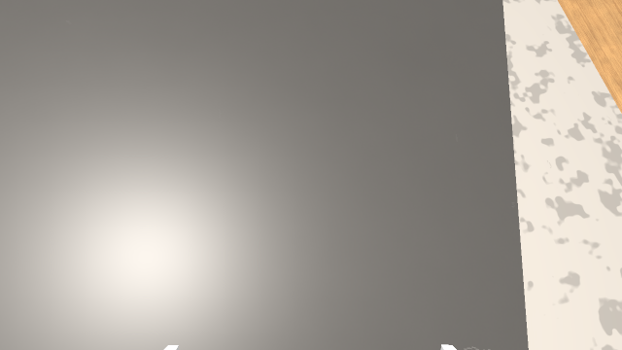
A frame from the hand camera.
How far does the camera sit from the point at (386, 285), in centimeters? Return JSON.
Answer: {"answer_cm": 15.0}
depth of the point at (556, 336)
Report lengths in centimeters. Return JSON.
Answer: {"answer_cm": 15.0}
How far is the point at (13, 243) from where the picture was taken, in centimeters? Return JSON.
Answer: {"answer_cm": 14.2}
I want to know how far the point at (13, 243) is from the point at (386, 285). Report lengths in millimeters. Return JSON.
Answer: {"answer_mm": 138}
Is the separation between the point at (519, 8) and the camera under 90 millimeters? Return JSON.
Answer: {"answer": false}
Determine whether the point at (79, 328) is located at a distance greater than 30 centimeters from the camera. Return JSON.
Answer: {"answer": false}
